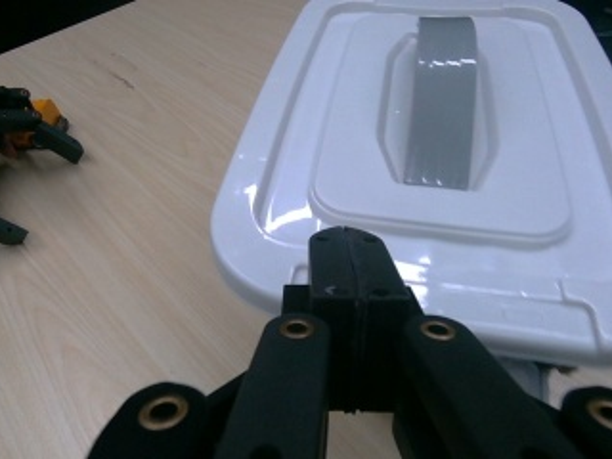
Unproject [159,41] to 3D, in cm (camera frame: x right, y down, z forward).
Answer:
(-18.3, -23.6, 51.4)

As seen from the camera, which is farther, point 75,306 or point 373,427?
point 75,306

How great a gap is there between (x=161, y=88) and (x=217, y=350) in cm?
31.2

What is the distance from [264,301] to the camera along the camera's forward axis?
127mm

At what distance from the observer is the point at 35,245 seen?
320mm

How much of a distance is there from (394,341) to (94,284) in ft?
0.908

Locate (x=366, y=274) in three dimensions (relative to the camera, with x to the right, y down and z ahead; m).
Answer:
(0.012, 0.009, 0.086)

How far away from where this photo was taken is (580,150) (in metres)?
0.182

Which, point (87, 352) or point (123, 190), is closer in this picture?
point (87, 352)

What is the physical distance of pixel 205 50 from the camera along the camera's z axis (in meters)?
0.495

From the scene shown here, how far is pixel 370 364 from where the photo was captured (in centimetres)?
7.9

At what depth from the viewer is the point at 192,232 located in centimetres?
32.0

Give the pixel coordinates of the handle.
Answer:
[442,106]

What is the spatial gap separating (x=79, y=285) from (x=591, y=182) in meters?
0.312

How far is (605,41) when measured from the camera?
1.781 metres

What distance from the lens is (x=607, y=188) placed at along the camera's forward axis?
0.168 m

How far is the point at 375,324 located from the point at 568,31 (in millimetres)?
240

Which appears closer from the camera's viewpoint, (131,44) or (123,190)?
(123,190)
